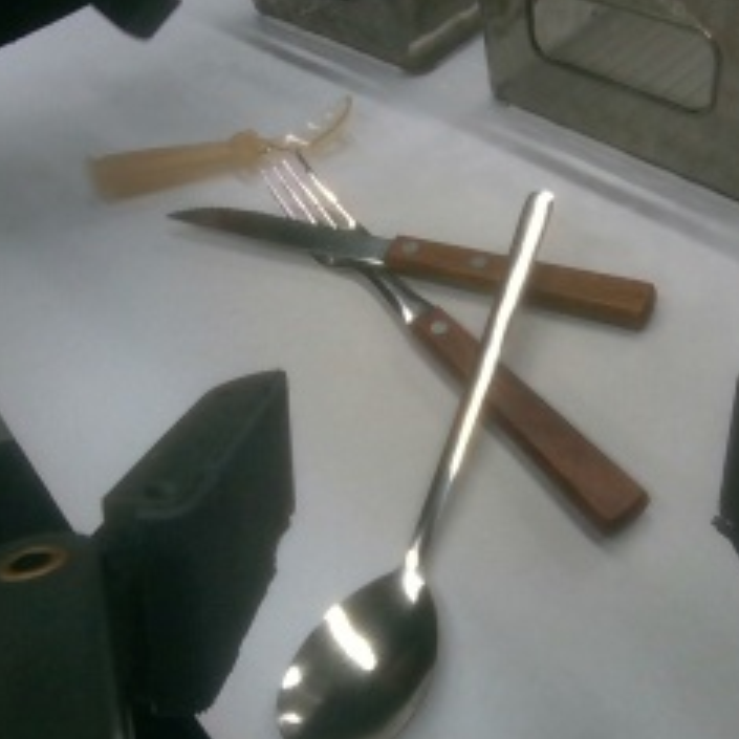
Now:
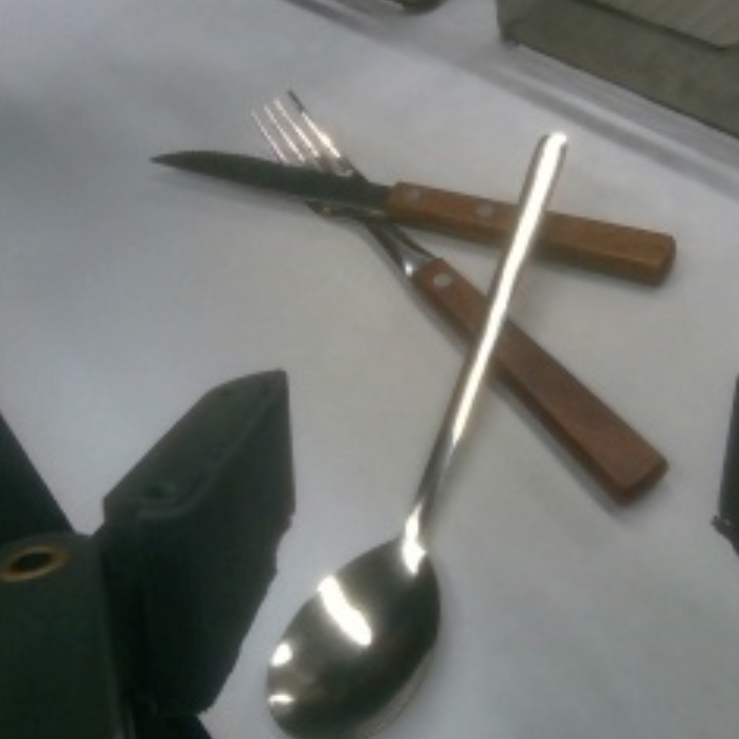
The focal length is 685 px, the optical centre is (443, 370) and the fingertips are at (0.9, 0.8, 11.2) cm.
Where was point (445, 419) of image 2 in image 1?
[442, 457]
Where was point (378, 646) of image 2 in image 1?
[382, 671]
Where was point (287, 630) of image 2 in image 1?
[296, 655]
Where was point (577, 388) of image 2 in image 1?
[565, 427]
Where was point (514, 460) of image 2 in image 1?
[506, 496]
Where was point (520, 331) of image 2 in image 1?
[512, 374]
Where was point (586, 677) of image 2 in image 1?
[576, 697]
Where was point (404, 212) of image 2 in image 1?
[403, 263]
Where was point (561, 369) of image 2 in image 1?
[550, 410]
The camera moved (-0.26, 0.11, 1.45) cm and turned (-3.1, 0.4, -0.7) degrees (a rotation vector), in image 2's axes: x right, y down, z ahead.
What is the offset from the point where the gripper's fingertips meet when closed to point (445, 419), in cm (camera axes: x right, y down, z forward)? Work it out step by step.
Same point in image 1: (442, 457)
Lens distortion: small
With the camera's turn undone = (442, 457) rotated by (3.1, -0.4, 0.7) degrees = (436, 420)
Disparity in x = 436 − 445 = -9 px, too small to triangulate
Depth by eye ≈ 18.8 cm
Right of the camera = (x − centre x) × depth ÷ focal length = (445 − 443) × 18.8 ÷ 685 = 0.1 cm
Down from the camera = (y − centre y) × depth ÷ focal length = (419 − 370) × 18.8 ÷ 685 = 1.3 cm
From the fingertips = (right, down, depth) − fingertips = (0.1, 1.3, 18.8) − (0.9, 0.8, 11.2) = (-0.8, 0.5, 7.6) cm
Between the fingers? no
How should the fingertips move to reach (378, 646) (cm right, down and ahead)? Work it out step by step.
Same point in image 1: (382, 671)
Lens distortion: small
With the camera's turn undone = (382, 671) rotated by (3.1, -0.4, 0.7) degrees = (375, 627)
Disparity in y = 627 − 646 = -19 px
Pixels from centre = 627 − 370 = 257 px
Depth = (focal length × move down − pixels from centre × move ahead) ÷ disparity = (685 × 0.11 − 257 × 1.45) ÷ (-19) = (75.35 − 372.65) ÷ (-19) = -297.3 ÷ (-19) = 15.6 cm
Right of the camera = (x − centre x) × depth ÷ focal length = (378 − 443) × 15.6 ÷ 685 = -1.5 cm
Down from the camera = (y − centre y) × depth ÷ focal length = (646 − 370) × 15.6 ÷ 685 = 6.3 cm
From the fingertips = (right, down, depth) − fingertips = (-1.5, 6.3, 15.6) − (0.9, 0.8, 11.2) = (-2.4, 5.5, 4.4) cm
Between the fingers? no
